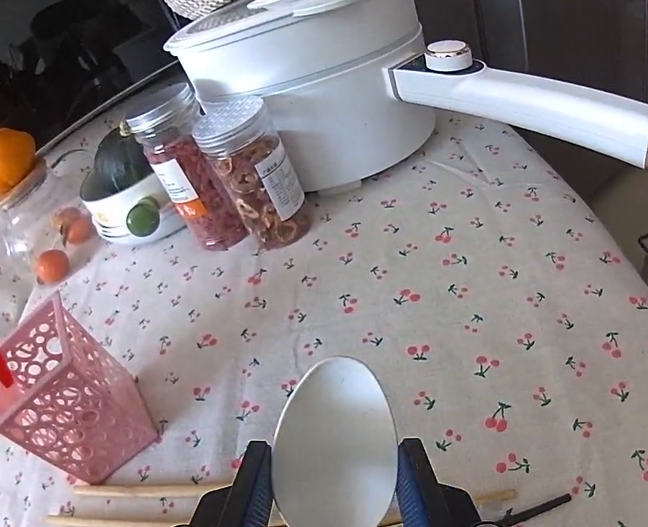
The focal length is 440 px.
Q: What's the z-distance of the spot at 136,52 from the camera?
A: 52.2 cm
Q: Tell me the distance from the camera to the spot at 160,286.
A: 38.8 cm
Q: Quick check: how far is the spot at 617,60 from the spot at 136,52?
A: 72.1 cm
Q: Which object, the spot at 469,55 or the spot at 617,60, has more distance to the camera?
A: the spot at 617,60
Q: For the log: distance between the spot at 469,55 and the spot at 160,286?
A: 32.2 cm
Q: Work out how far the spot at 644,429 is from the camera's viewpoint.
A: 17.5 cm
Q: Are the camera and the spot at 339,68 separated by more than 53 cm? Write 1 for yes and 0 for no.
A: 0
